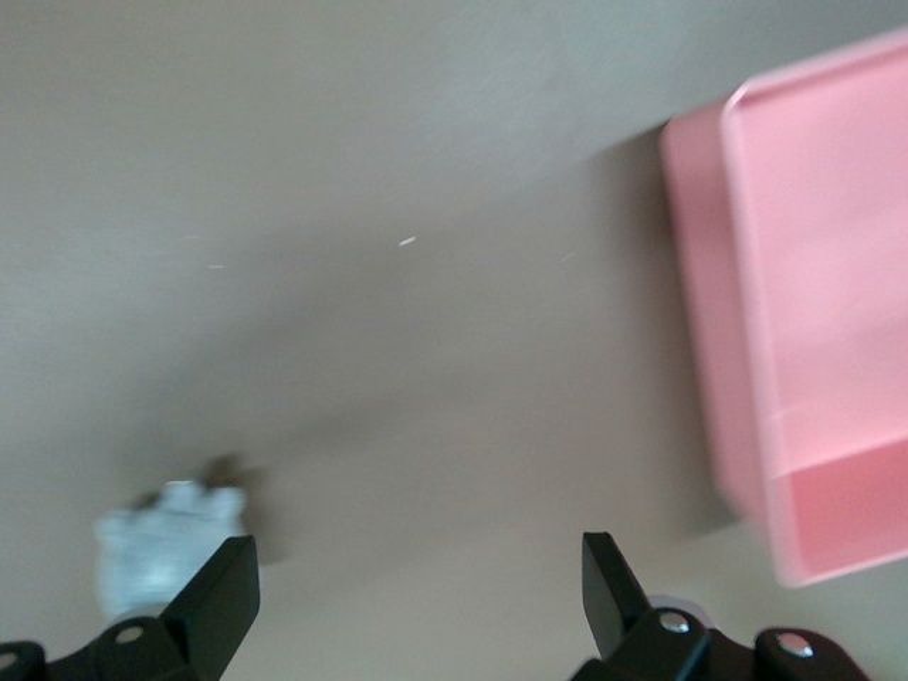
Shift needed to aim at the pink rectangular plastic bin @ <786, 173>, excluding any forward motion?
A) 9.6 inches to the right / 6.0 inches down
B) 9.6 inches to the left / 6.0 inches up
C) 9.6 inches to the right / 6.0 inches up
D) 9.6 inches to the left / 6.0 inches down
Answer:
C) 9.6 inches to the right / 6.0 inches up
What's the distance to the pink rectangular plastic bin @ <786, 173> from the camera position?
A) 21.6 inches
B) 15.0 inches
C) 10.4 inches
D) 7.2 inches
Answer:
B) 15.0 inches
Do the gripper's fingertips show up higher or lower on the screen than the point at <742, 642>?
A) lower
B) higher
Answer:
B) higher
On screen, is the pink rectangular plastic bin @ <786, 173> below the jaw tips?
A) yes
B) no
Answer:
B) no
